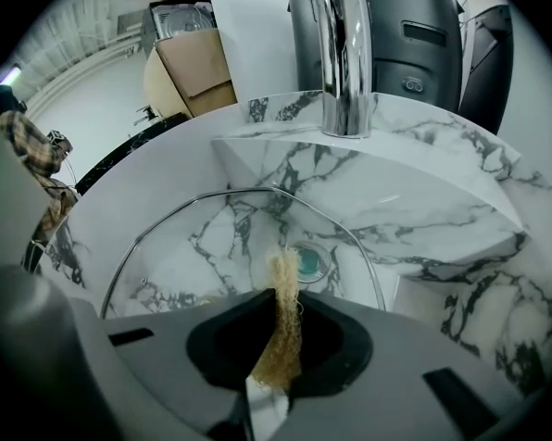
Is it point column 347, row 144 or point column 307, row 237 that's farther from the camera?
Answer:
point column 307, row 237
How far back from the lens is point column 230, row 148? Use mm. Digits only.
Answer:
182
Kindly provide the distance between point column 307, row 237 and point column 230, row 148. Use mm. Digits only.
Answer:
168
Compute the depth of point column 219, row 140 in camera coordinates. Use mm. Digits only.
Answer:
184
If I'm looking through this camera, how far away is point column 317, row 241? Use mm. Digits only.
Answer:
189
